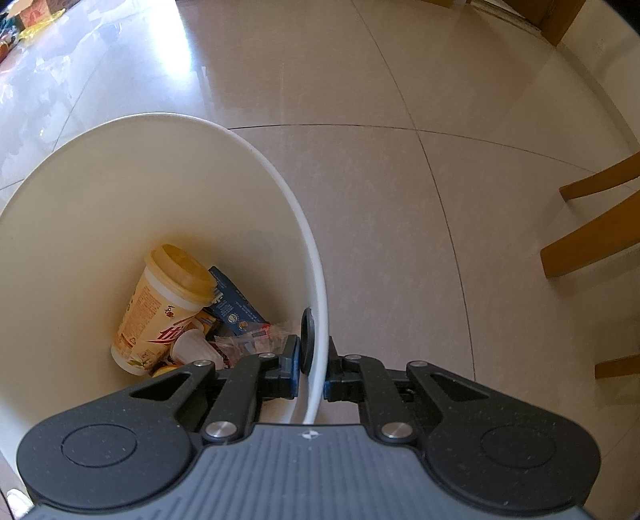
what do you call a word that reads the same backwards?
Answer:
a palindrome
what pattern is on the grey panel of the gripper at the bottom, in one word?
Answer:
ridges
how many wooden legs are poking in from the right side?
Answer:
three of them
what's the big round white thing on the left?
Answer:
it's a trash bin with some rubbish inside.
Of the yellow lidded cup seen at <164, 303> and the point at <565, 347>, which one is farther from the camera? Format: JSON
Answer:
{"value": "point at <565, 347>"}
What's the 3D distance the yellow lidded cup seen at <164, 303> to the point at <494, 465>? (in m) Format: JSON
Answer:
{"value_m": 0.239}
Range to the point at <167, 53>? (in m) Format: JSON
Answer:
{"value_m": 0.523}
